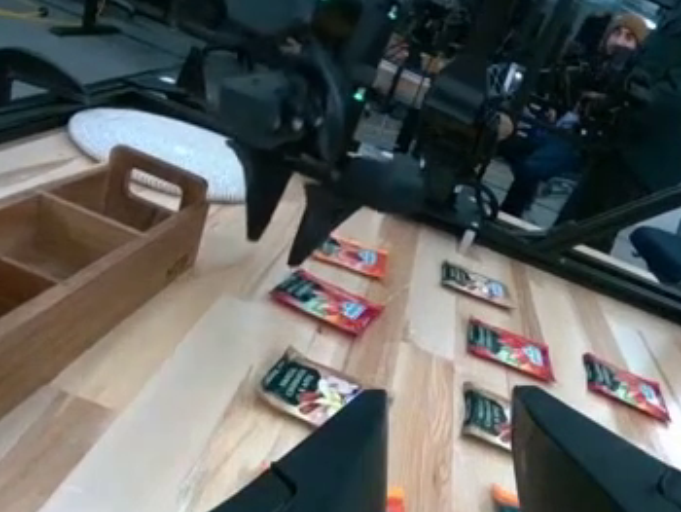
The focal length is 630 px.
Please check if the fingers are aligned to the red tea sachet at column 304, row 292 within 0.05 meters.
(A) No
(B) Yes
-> (A) No
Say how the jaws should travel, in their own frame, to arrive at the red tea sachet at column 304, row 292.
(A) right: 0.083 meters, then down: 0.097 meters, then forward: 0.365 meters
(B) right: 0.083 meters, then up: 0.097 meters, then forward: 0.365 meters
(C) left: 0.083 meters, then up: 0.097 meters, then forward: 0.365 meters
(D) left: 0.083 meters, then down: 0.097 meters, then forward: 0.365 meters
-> (D) left: 0.083 meters, then down: 0.097 meters, then forward: 0.365 meters
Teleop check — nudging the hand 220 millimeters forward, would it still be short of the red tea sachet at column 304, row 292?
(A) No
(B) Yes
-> (B) Yes
